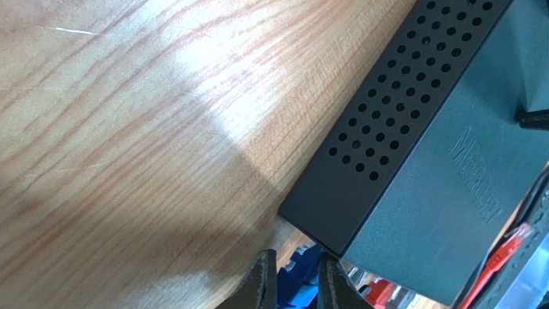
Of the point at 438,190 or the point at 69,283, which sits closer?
the point at 69,283

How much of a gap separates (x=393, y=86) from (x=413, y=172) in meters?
0.025

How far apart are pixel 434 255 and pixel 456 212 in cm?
1.9

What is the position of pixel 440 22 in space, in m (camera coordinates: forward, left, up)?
(0.144, -0.047, 0.037)

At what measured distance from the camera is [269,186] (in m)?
0.140

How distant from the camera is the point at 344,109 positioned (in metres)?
0.148

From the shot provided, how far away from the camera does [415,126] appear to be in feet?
0.443

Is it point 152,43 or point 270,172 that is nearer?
point 152,43

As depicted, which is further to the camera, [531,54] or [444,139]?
[531,54]

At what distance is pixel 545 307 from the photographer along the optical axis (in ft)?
3.116

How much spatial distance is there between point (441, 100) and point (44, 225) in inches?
3.94

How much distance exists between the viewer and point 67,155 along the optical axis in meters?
0.092

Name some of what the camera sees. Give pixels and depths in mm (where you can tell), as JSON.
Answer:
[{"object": "blue plug", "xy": [299, 294], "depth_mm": 133}, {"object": "black switch", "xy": [434, 151], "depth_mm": 143}, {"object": "bare wooden table", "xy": [30, 93], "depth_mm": 83}, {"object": "red cable", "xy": [503, 253]}]

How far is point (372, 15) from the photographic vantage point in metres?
0.137

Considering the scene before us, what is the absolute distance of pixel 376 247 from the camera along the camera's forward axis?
14.4cm

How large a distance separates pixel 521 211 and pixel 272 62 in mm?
358

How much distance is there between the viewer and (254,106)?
121mm

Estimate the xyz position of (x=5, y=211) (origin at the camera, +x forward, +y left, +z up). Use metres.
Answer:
(0.089, 0.046, -0.010)
